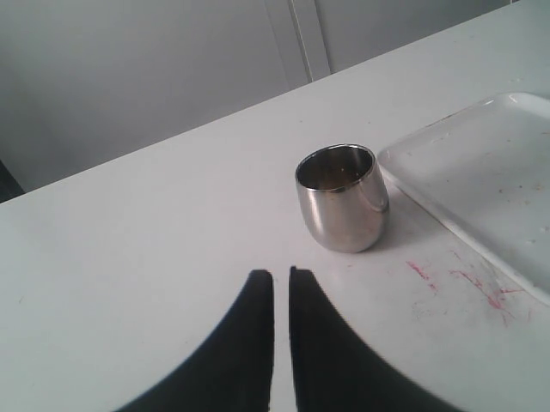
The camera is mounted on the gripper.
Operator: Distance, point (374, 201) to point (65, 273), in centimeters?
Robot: Approximately 40.2cm.
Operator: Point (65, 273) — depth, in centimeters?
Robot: The camera is 54.4cm from point (65, 273).
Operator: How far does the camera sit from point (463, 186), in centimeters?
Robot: It's about 45.5cm away.
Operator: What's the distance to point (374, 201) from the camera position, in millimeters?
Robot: Roughly 383mm from the viewpoint.
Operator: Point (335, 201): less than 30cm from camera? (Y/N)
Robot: N
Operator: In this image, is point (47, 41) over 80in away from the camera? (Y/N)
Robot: N
